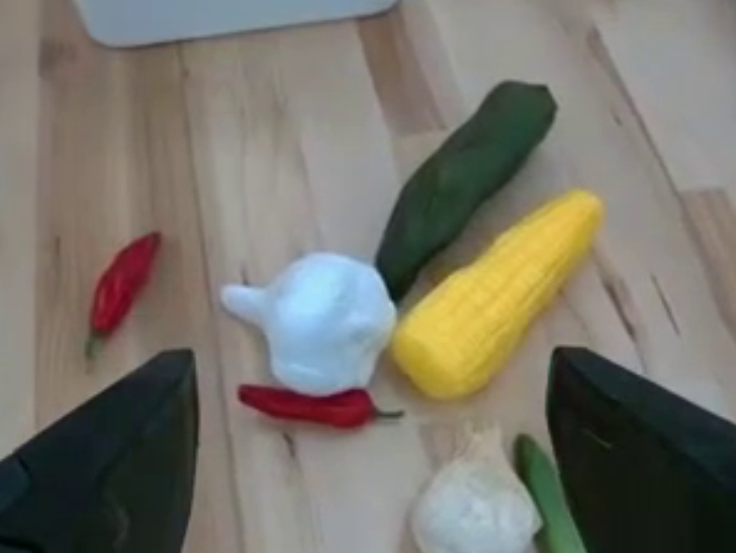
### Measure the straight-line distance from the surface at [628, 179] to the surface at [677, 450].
Roughly 346 mm.

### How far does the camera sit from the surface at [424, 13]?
Roughly 455 mm.

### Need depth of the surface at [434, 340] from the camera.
Roughly 316 mm.

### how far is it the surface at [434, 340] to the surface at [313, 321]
Roughly 51 mm.

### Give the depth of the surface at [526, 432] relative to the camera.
Roughly 330 mm.

